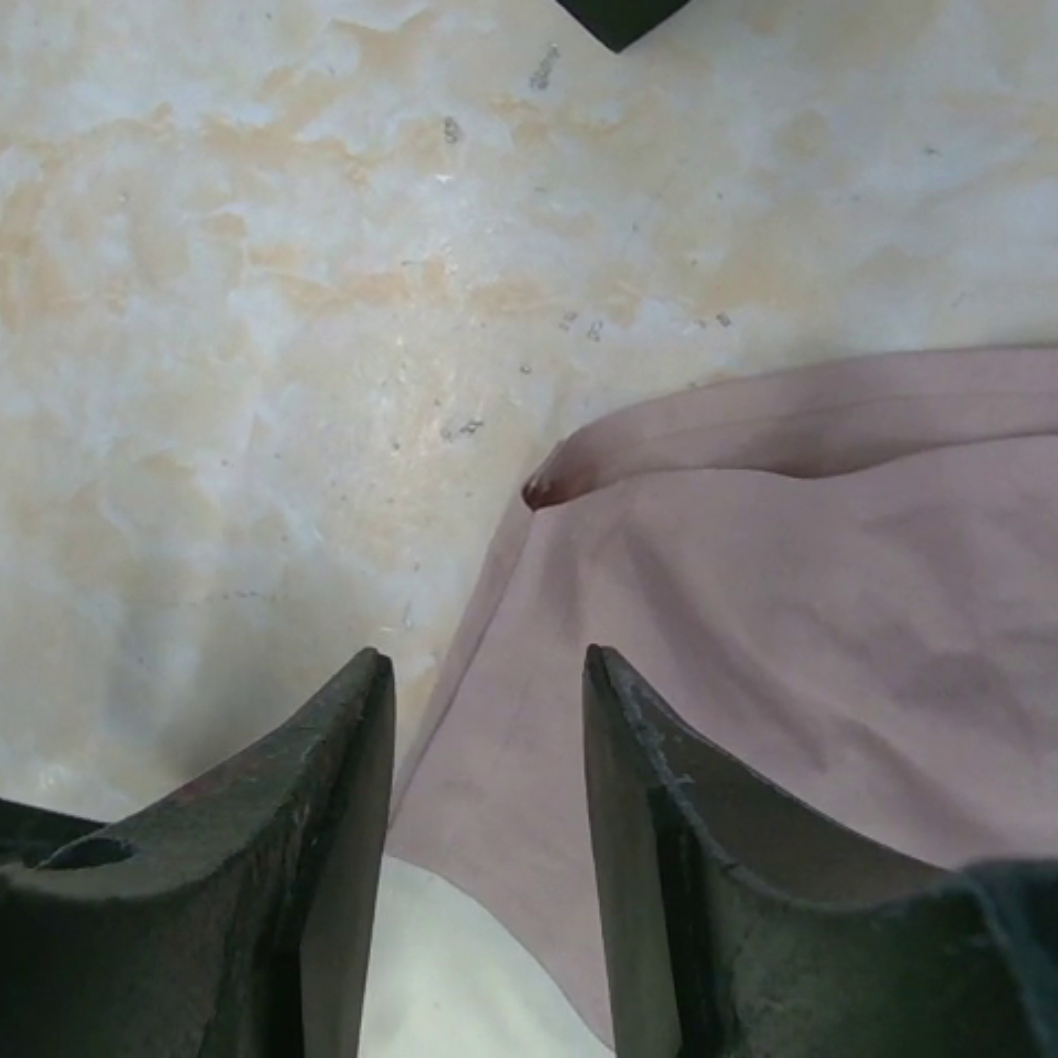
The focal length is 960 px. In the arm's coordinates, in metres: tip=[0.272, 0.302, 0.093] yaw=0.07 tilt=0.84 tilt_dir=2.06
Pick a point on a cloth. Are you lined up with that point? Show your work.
Cloth: at (1017, 585)
Spot straight below the gripper: (634, 588)
Offset right in the image ≈ 0.078 m
Offset up in the image ≈ 0.007 m
Image right, in the arm's axes = (cos(yaw), sin(yaw)) = (cos(0.07), sin(0.07)) = (0.998, 0.070)
Image up, in the arm's axes = (-sin(yaw), cos(yaw)) = (-0.070, 0.998)
Move = offset right × image right + offset up × image up = 0.078 × (0.998, 0.070) + 0.007 × (-0.070, 0.998) = (0.077, 0.012) m
Goal = tip + move = (0.272, 0.302) + (0.077, 0.012) = (0.349, 0.314) m
Length of the move = √(0.077² + 0.012²) = 0.078 m
Lined up (within 0.02 m)? 0.078 ≥ 0.02, so no
